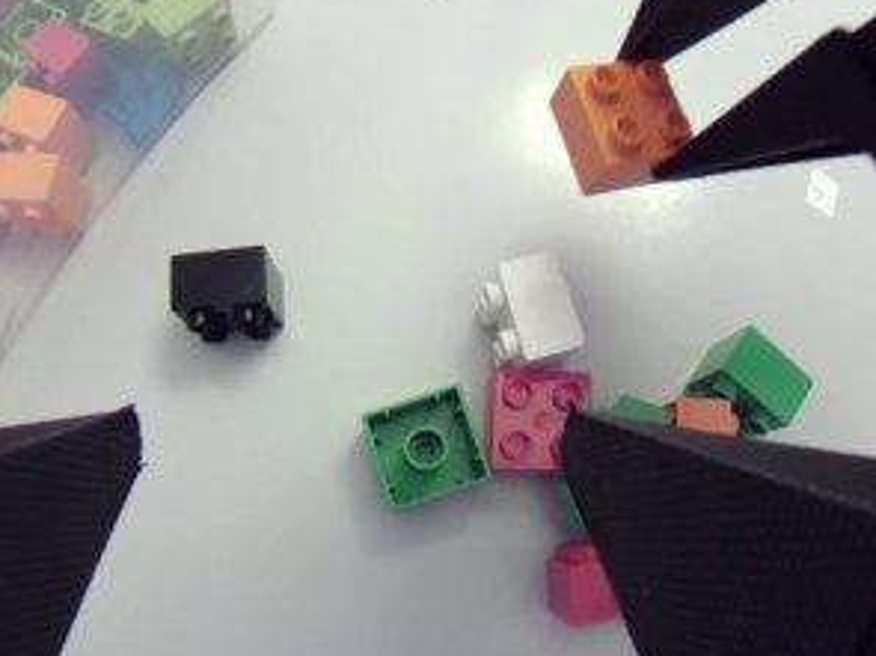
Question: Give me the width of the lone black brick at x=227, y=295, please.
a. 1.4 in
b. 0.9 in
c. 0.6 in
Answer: a

